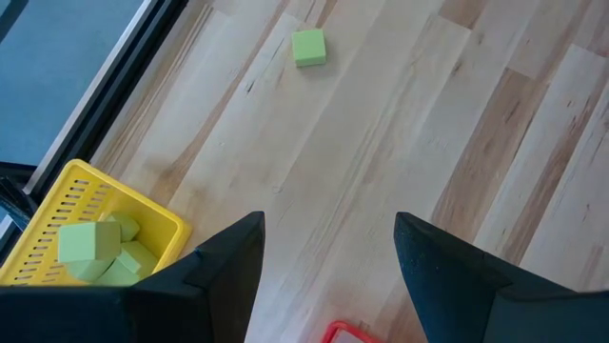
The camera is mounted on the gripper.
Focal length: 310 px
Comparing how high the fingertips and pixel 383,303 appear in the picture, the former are higher.
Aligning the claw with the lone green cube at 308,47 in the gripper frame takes 0.9 cm left and 6.9 cm up.
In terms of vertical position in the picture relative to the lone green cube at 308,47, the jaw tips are further down.
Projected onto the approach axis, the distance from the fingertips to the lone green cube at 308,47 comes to 22.5 cm.
